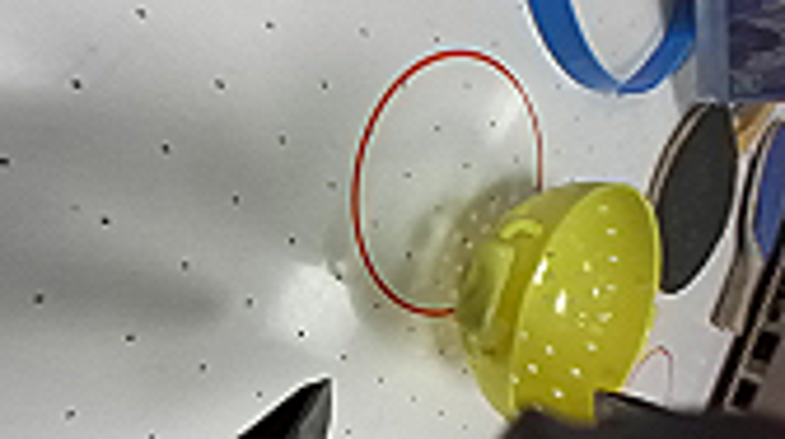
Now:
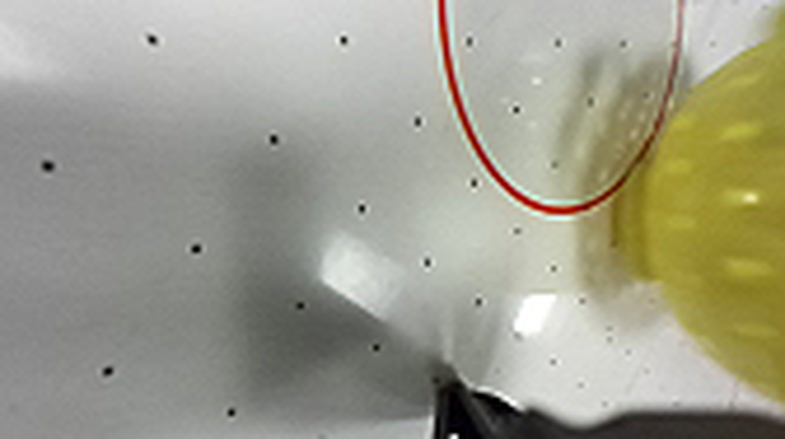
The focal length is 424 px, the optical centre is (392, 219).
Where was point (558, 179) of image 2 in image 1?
[440, 291]
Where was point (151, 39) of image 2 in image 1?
[181, 260]
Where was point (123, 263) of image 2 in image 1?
[159, 378]
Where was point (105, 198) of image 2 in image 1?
[152, 345]
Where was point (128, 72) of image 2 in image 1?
[168, 280]
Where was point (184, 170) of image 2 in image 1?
[194, 325]
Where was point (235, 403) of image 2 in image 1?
out of view
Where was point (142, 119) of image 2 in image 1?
[174, 302]
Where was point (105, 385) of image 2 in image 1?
out of view
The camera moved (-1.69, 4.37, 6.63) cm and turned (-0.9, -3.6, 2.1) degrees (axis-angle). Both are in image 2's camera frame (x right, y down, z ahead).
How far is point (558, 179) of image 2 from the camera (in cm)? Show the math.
Same point in image 1: (440, 291)
Lens distortion: small
Without the rotation = (440, 291) rotated by (0.9, 3.6, -2.1) degrees = (470, 282)
Disparity in y = 282 - 179 = 103 px
Pixels from centre = 282 - 219 = 63 px
Depth = (focal length * move down - pixels from centre * move ahead) / disparity = (424 * 4.37 - 63 * 6.63) / 103 = (1852.88 - 417.69) / 103 = 1435.19 / 103 = 13.9 cm
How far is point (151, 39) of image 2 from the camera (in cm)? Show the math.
Same point in image 1: (181, 260)
Lens distortion: small
Without the rotation = (181, 260) rotated by (0.9, 3.6, -2.1) degrees = (215, 259)
Disparity in y = 259 - 39 = 220 px
Pixels from centre = 259 - 219 = 40 px
Depth = (focal length * move down - pixels from centre * move ahead) / disparity = (424 * 4.37 - 40 * 6.63) / 220 = (1852.88 - 265.2) / 220 = 1587.68 / 220 = 7.2 cm
